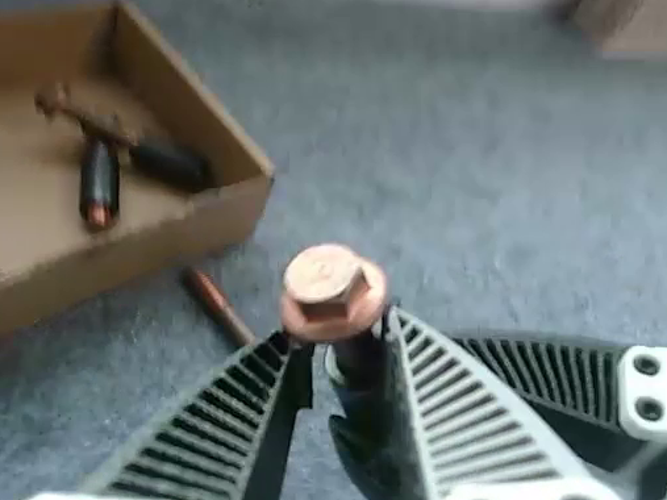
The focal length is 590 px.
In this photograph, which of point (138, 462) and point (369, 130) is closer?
point (138, 462)

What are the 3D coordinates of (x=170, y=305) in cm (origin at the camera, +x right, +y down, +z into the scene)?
(-7.6, 2.6, 28.2)

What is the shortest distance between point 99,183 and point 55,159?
0.040m

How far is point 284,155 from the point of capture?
0.369 m

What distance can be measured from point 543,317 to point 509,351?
20.8cm

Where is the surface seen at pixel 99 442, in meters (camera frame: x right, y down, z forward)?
(-0.091, 0.075, 0.236)

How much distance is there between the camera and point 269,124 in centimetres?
38.4

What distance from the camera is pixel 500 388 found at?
3.86 inches

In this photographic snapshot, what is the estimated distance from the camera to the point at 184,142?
33.9 cm

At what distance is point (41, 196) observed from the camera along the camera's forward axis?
11.71 inches

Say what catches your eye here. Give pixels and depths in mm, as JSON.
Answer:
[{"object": "copper bolt", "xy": [330, 292], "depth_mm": 106}]

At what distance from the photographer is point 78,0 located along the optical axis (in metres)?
0.410

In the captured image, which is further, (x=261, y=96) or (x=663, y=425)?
(x=261, y=96)

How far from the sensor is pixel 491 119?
465 mm

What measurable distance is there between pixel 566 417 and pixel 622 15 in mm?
571

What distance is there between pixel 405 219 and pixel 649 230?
197 mm

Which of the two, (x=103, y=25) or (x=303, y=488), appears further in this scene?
(x=103, y=25)

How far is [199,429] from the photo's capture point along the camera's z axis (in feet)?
0.317
